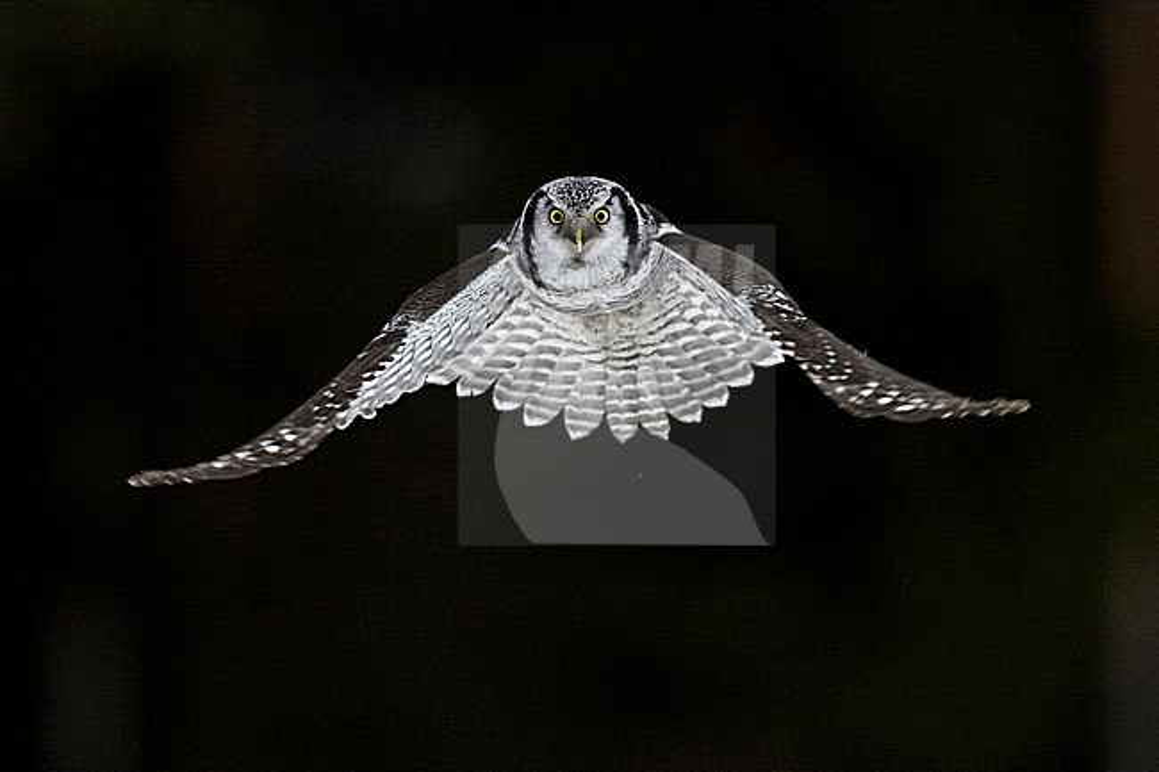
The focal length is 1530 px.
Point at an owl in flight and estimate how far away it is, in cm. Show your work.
Position in the image: (592, 334)
Edges: (136, 476), (1027, 405)
Span in the image = √((1027 − 136)² + (476 − 405)²) = 894 px
Physical span ≈ 66.0 cm
Distance from the camera = focal length × physical span ÷ span in the image = 1530 × 66.0 ÷ 894 = 113.0 cm
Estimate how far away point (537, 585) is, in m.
1.131
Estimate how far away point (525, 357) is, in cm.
113.7
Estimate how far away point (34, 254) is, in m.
1.162
